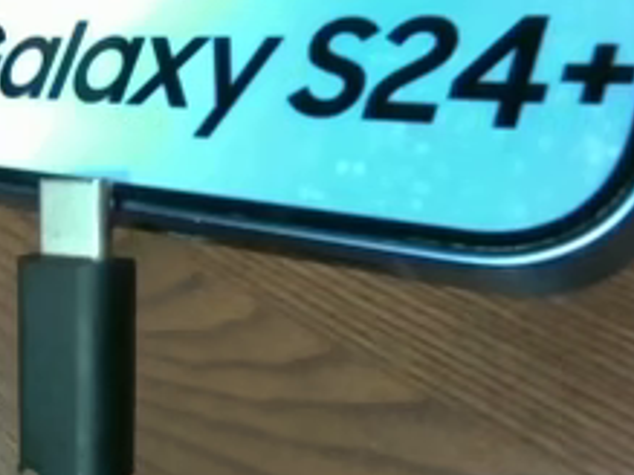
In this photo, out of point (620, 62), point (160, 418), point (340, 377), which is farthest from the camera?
point (160, 418)

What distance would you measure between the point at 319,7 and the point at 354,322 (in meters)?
0.221

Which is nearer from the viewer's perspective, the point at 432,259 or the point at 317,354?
the point at 432,259

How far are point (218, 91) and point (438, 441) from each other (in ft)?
0.676

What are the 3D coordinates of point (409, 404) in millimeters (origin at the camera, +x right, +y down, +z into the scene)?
(25, 48, 280)

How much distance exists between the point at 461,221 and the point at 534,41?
0.014 meters

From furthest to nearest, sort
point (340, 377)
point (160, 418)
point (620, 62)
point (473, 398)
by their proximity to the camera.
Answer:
1. point (160, 418)
2. point (340, 377)
3. point (473, 398)
4. point (620, 62)

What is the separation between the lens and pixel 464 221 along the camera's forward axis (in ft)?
0.228

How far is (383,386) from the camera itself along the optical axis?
286 millimetres

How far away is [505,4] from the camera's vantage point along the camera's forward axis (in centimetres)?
7.5

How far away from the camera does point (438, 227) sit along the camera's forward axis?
7.0 centimetres

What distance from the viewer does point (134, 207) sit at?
0.083 metres

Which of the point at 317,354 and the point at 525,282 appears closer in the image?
the point at 525,282

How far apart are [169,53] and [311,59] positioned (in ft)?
0.049

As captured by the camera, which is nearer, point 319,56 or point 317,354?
point 319,56

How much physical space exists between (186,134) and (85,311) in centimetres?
1.9

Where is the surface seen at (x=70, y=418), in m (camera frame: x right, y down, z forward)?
(-0.023, 0.017, 0.085)

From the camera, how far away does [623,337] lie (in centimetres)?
26.1

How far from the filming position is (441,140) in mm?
73

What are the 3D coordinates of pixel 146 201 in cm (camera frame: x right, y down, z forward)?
(-1.5, -0.3, 8.3)

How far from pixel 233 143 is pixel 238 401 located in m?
0.236

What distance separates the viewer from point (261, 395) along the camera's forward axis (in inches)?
11.96

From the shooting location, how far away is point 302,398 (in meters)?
0.297
